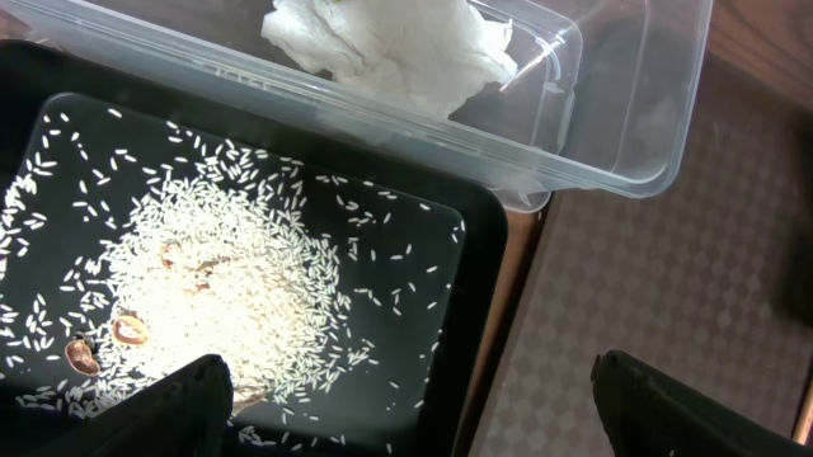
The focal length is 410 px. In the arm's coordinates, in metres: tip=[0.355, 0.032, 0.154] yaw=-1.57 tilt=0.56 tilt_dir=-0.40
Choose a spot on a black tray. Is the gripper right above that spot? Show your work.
Black tray: pixel (41, 74)
Going straight down, the gripper lands at: (344, 298)
Gap right in the picture ≈ -0.155 m
Gap up in the picture ≈ 0.115 m
Picture right, in the arm's axes = (cos(yaw), sin(yaw)) = (cos(-1.57), sin(-1.57)) = (0.001, -1.000)
Picture up, in the arm's axes = (-sin(yaw), cos(yaw)) = (1.000, 0.001)
Move = gap right * picture right + gap up * picture up = -0.155 * (0.001, -1.000) + 0.115 * (1.000, 0.001) = (0.115, 0.155) m
Goal = tip + move = (0.355, 0.032) + (0.115, 0.155) = (0.470, 0.187) m
Length of the move = sqrt(0.115^2 + 0.155^2) = 0.193 m
Lined up (within 0.02 m)? 0.193 >= 0.02, so no
